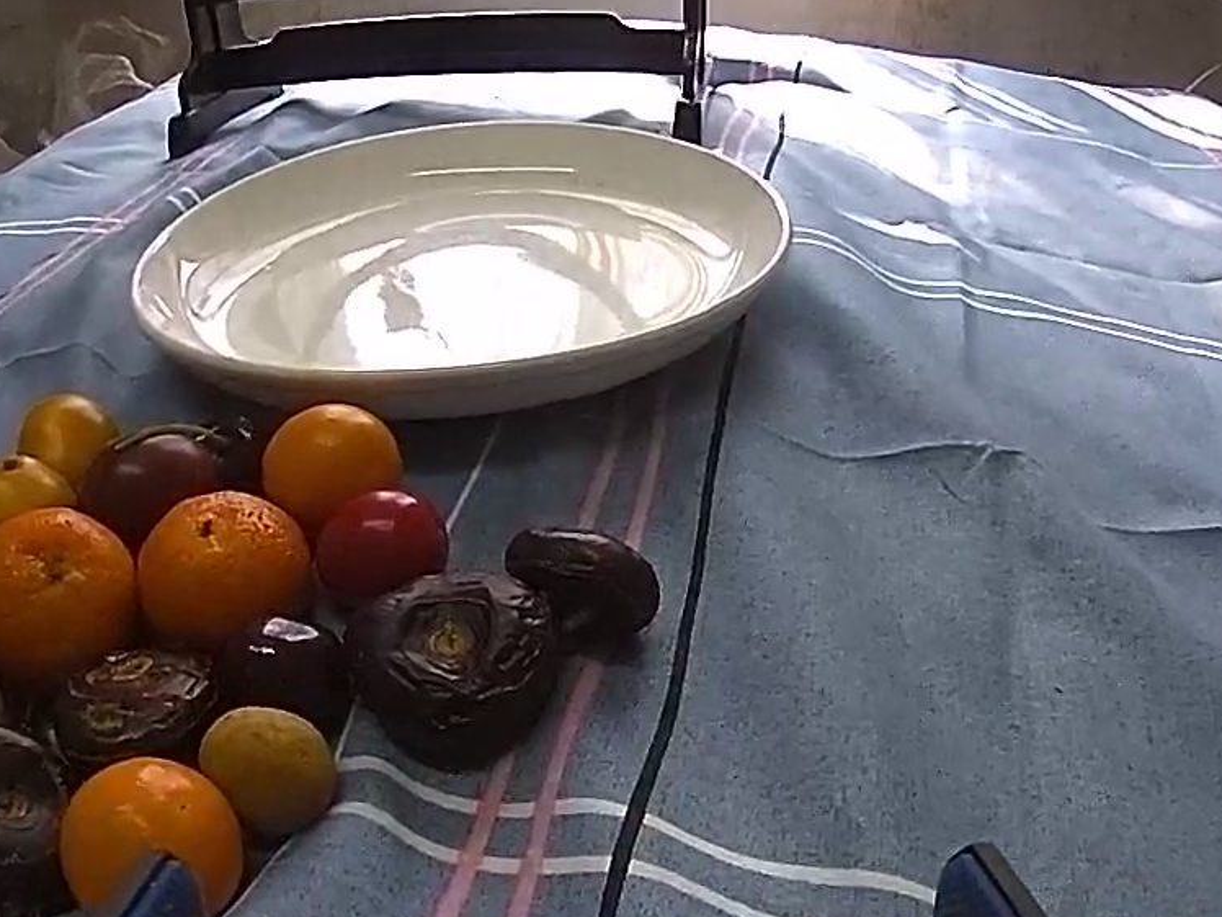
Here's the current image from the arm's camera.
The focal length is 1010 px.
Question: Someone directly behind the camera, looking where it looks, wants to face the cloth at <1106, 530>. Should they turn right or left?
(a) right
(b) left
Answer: a

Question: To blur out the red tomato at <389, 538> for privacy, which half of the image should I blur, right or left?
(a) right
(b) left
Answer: b

